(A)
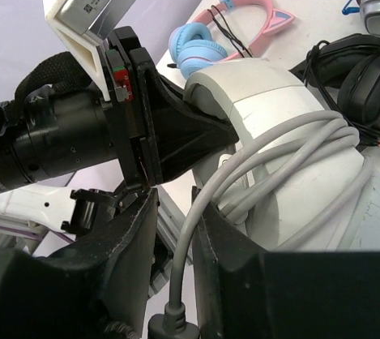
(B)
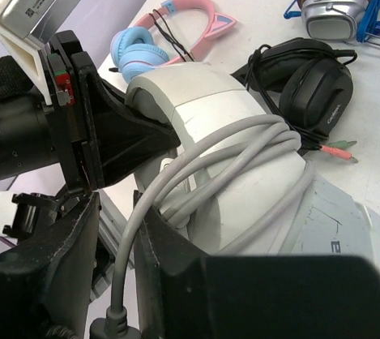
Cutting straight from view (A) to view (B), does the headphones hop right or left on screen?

Left.

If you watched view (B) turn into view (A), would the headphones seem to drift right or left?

Right.

